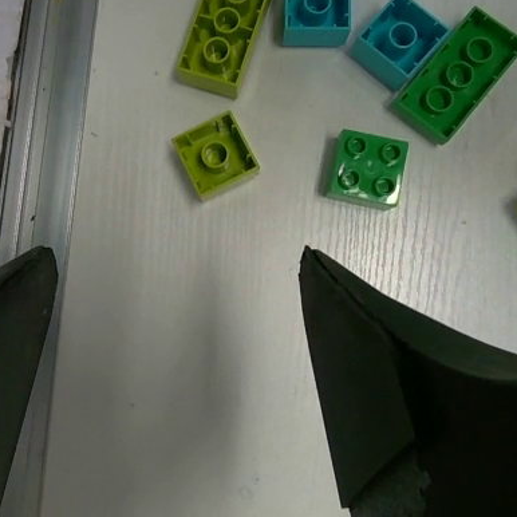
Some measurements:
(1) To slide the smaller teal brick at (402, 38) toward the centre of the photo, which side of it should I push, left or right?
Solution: right
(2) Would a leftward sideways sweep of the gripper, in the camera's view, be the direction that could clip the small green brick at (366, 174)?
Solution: no
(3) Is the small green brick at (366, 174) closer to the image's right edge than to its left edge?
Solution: yes
